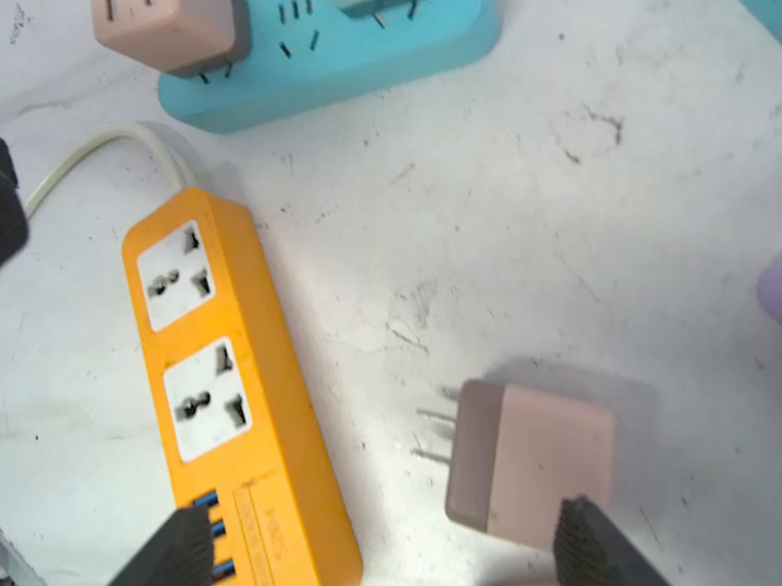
1. If the orange socket strip had been mistakenly moved to exactly where the pink plug is, which way would it need to go back in the image, left or right?
left
2. Would moving the pink plug a bit to the right, as the camera sees it, bring it sideways closer to the orange socket strip?
no
